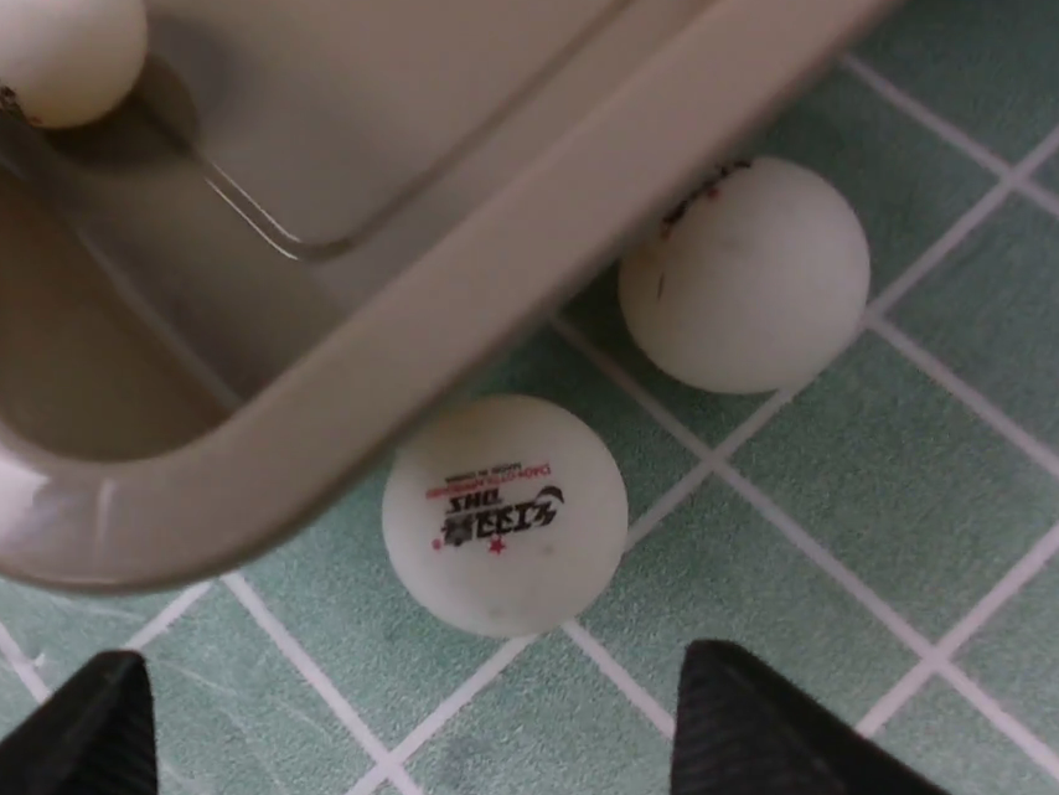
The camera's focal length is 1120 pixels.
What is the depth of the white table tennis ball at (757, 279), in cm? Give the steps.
Physical size ≈ 3.3 cm
Endpoints: (660, 368), (844, 202)
Size in the image = √((844 − 660)² + (368 − 202)²) = 248 px
Distance = focal length × physical size ÷ size in the image = 1120 × 3.3 ÷ 248 = 14.9 cm
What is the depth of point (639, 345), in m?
0.17
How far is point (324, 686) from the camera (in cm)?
17.2
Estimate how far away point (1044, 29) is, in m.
0.19
